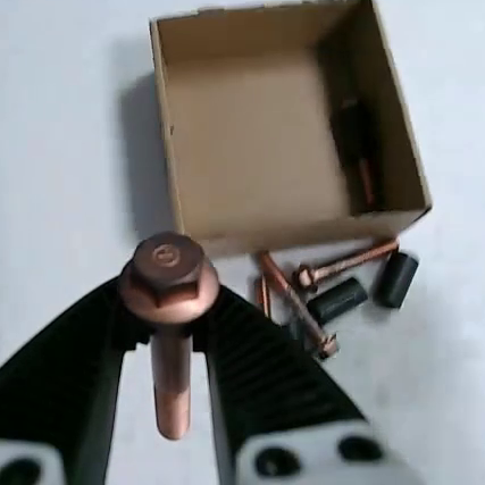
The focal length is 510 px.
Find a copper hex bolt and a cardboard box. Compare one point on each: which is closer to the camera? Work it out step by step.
Copper hex bolt: at (169, 281), depth ≈ 11.5 cm
Cardboard box: at (252, 78), depth ≈ 39.7 cm
Depths: 11.5 < 39.7
Closer to the camera: copper hex bolt
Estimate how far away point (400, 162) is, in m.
0.34
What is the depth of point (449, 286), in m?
0.34
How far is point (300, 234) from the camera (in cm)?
32.2
